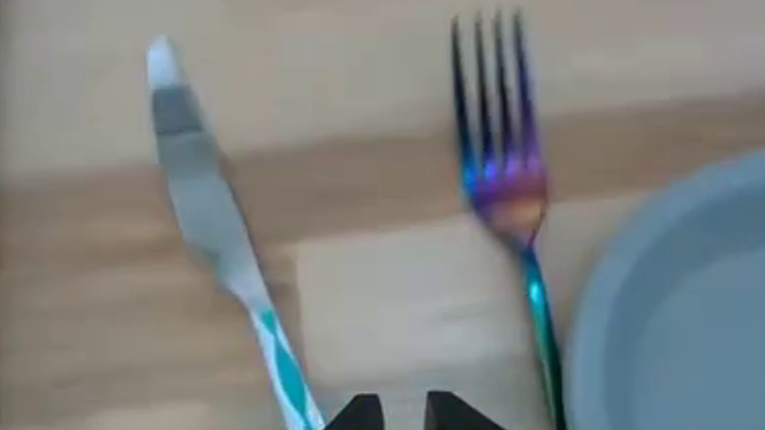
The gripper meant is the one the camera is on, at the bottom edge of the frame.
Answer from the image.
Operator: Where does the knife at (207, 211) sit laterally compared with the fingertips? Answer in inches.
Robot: Just about 2in left.
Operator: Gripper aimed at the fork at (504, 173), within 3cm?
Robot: no
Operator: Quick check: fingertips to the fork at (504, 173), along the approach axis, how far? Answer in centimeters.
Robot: 11cm along the approach axis.
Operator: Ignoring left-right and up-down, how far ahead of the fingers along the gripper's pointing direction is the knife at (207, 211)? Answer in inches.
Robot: About 4in.
